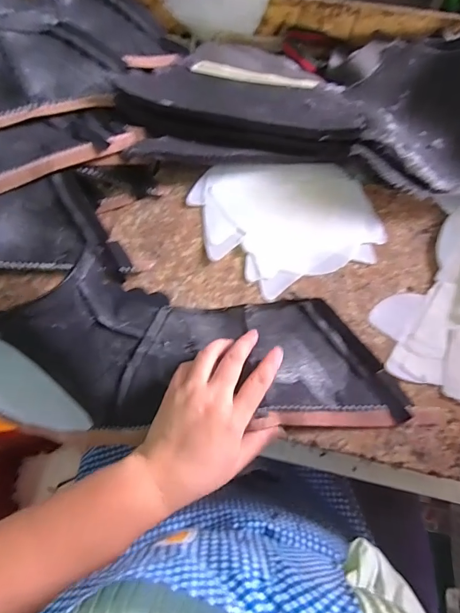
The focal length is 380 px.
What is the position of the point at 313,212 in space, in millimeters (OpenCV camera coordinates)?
(96, -107, 428)

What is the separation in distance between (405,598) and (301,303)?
261 mm

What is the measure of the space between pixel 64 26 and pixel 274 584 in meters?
0.586

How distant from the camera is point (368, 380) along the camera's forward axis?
0.362 metres

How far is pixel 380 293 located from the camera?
39.6 centimetres

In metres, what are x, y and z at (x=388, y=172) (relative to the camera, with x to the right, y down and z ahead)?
(0.177, -0.149, 0.417)

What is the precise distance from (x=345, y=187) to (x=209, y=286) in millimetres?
198

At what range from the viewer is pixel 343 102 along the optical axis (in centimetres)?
43.4

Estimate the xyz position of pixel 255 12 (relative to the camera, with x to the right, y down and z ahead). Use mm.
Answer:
(34, -393, 495)

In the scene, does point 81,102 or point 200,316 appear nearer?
point 200,316

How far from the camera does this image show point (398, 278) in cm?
40.1

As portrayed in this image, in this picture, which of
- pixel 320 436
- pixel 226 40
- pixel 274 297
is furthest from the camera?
pixel 226 40

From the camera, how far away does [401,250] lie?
16.20 inches

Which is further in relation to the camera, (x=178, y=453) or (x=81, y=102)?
(x=81, y=102)

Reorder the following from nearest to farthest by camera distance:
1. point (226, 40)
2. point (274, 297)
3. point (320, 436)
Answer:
point (320, 436)
point (274, 297)
point (226, 40)

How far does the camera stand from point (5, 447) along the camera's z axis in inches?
41.17

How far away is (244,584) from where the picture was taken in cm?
21.7

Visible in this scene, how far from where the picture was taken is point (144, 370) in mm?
361

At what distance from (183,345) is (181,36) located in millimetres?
486

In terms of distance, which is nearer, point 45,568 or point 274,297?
point 45,568

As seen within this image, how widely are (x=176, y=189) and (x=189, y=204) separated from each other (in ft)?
0.083

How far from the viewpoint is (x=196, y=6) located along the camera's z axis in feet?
1.658

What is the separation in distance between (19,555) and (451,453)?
14.06 inches
